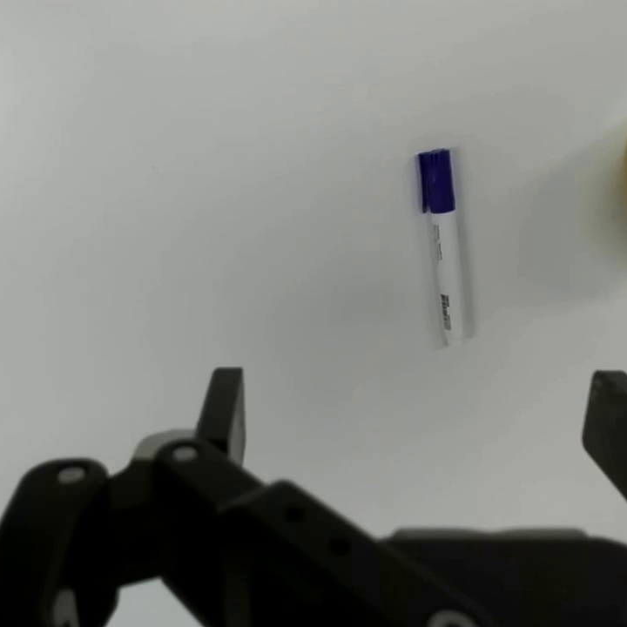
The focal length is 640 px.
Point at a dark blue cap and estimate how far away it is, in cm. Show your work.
Pixel: (437, 190)
Endpoints: (433, 150), (439, 213)
Apparent span = √((439 - 433)² + (213 - 150)²) = 63 px
True span ≈ 3.8 cm
Depth = focal length × true span / apparent span = 640 × 3.8 / 63 = 38.6 cm
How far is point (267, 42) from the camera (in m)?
0.375
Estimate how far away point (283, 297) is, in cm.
43.8
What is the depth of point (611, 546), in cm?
9.5
